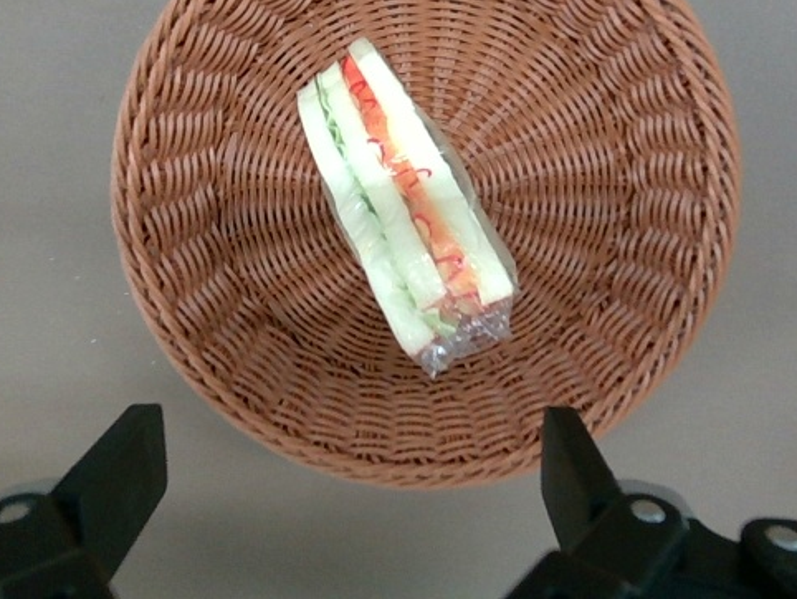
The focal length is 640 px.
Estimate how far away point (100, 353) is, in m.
0.373
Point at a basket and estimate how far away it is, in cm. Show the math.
Location: (539, 37)
Endpoints: (144, 316), (703, 36)
Size in pixels = sqrt((703 - 144)^2 + (316 - 36)^2) = 625 px
Real size: about 28.9 cm
Distance from the camera = focal length * real size / size in pixels = 640 * 28.9 / 625 = 29.6 cm
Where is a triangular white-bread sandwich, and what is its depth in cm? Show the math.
Location: (440, 272)
Endpoints: (348, 233), (454, 175)
Size in pixels = sqrt((454 - 348)^2 + (233 - 175)^2) = 121 px
Real size: about 4.8 cm
Distance from the camera = focal length * real size / size in pixels = 640 * 4.8 / 121 = 25.4 cm
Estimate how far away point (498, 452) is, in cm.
32.8
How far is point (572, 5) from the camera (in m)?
0.306
